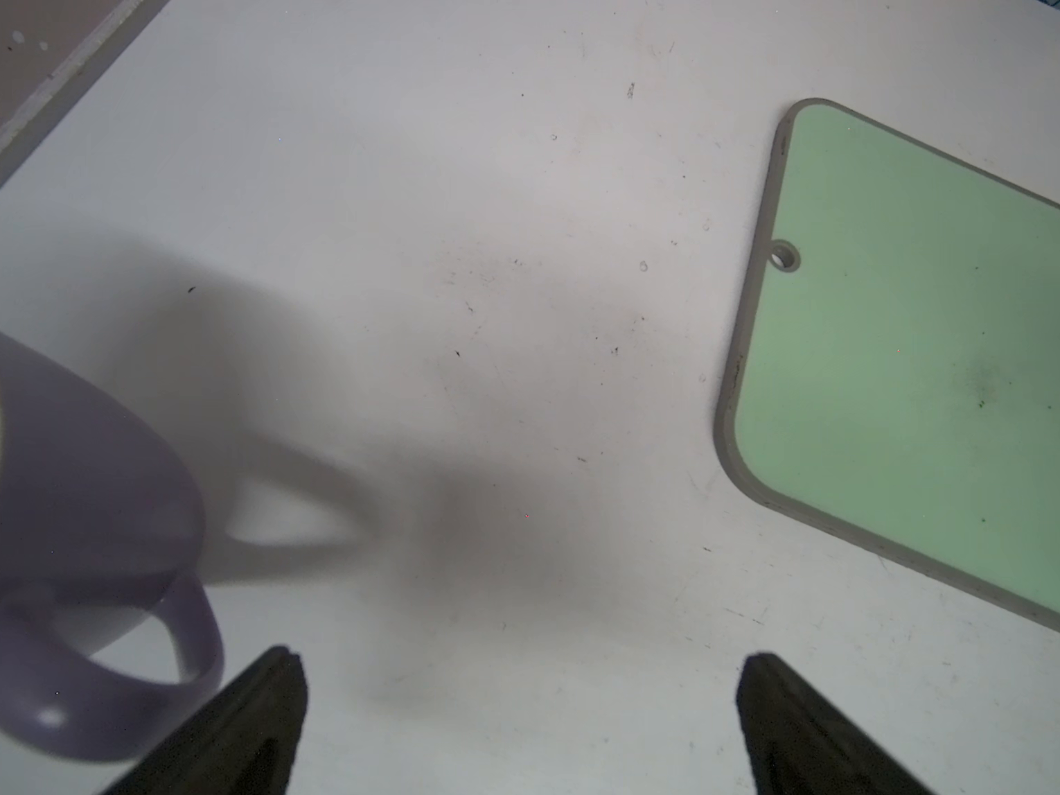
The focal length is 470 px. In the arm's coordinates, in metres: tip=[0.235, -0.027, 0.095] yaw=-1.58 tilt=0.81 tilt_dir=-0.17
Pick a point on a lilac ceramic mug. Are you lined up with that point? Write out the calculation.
Lilac ceramic mug: at (86, 469)
Where the gripper would land if lowered vertically: (491, 627)
Error right in the picture ≈ -0.098 m
Error up in the picture ≈ 0.039 m
Picture right, in the arm's axes = (cos(yaw), sin(yaw)) = (cos(-1.58), sin(-1.58)) = (-0.009, -1.000)
Picture up, in the arm's axes = (-sin(yaw), cos(yaw)) = (1.000, -0.009)
Move = error right * picture right + error up * picture up = -0.098 * (-0.009, -1.000) + 0.039 * (1.000, -0.009) = (0.040, 0.098) m
Goal = tip + move = (0.235, -0.027) + (0.040, 0.098) = (0.275, 0.071) m
Distance to move = sqrt(0.040^2 + 0.098^2) = 0.106 m
Lined up (within 0.02 m)? 0.106 >= 0.02, so no
